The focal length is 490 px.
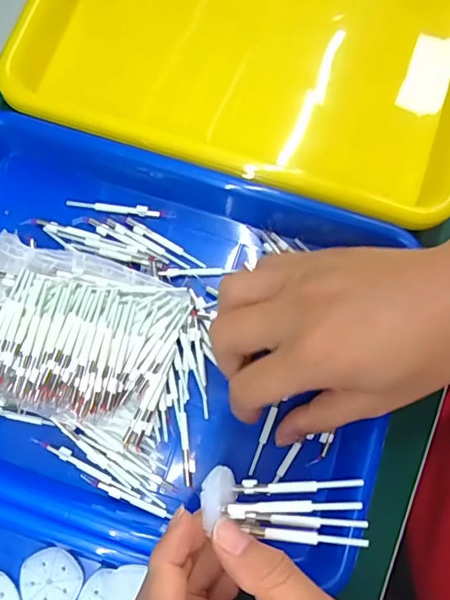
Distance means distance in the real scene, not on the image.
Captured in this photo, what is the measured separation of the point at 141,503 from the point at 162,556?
102mm

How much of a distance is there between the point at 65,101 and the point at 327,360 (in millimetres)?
257

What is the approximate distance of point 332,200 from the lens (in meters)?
0.347

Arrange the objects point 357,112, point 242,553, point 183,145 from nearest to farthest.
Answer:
point 242,553, point 183,145, point 357,112

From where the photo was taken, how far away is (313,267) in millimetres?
280

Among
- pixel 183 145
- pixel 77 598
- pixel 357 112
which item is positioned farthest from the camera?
pixel 357 112

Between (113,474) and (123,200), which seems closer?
(113,474)

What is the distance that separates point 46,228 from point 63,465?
167mm

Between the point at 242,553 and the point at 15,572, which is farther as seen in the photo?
the point at 15,572

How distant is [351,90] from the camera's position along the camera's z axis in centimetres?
41.1

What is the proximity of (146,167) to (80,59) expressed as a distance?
0.553 feet

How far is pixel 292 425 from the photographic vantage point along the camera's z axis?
0.296 m

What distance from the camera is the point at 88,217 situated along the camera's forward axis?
0.357 m

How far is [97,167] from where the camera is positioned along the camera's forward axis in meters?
0.356

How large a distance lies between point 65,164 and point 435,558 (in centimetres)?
40.0

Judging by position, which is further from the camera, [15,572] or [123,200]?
[123,200]

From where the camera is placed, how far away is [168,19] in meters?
0.467

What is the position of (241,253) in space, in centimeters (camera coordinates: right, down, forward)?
(1.0, -3.1, 35.7)

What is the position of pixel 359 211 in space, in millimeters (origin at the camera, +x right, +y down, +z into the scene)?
(89, -56, 348)

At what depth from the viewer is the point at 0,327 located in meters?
0.288

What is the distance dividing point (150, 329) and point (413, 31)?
14.36 inches

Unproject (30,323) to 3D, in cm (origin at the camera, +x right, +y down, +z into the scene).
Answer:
(-11.9, 1.5, 28.7)

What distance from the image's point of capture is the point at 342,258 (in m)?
0.283
